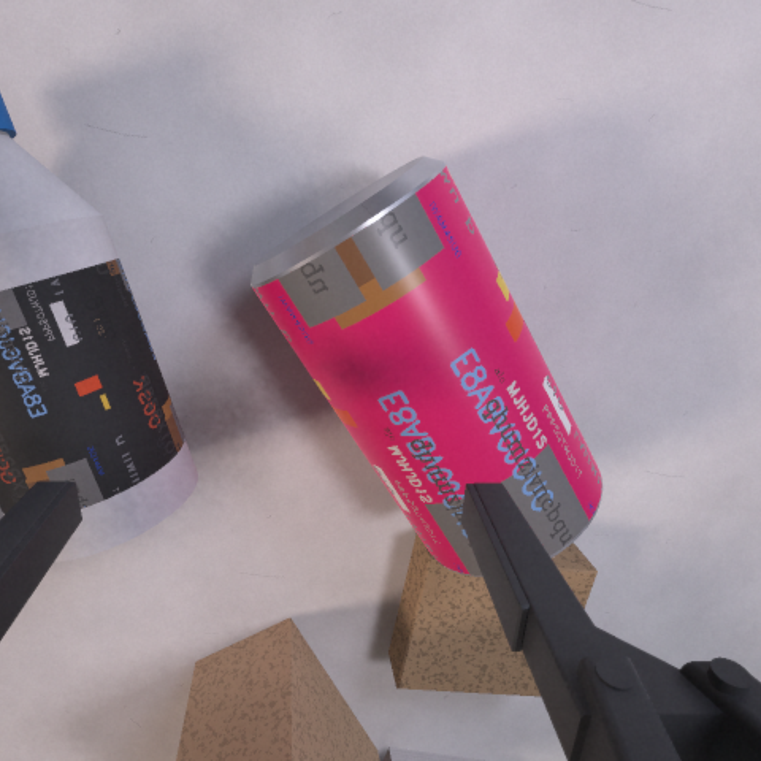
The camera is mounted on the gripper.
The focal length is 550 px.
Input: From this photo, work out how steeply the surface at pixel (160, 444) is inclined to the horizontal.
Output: around 66°
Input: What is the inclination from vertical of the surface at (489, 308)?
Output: around 51°
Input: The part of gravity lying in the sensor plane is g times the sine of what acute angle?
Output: around 20°
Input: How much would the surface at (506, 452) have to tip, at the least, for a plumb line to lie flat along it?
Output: around 82°
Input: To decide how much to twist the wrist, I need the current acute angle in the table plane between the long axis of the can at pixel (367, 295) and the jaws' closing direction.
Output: around 57°
